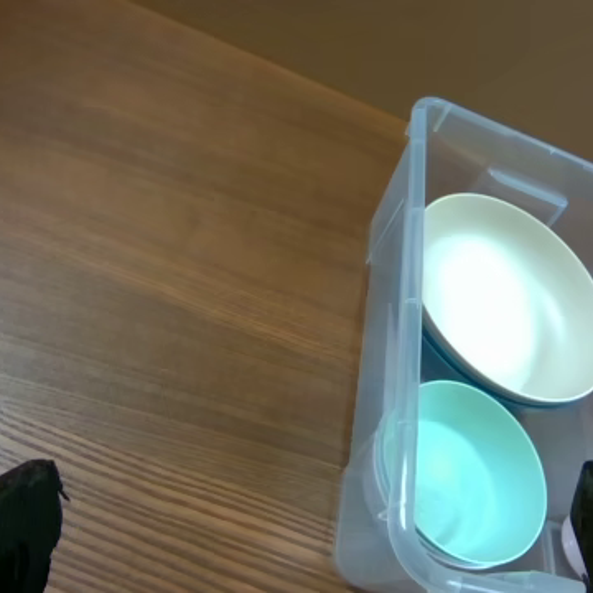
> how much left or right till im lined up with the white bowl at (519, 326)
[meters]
Right by 0.185 m
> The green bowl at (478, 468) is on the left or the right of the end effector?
Right
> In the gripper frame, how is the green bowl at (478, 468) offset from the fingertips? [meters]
Right by 0.117 m, then down by 0.215 m, then forward by 0.229 m
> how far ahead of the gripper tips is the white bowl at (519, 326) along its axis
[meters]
0.366 m
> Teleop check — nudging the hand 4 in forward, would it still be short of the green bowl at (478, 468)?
Yes
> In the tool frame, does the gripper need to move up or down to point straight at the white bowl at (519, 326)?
Down
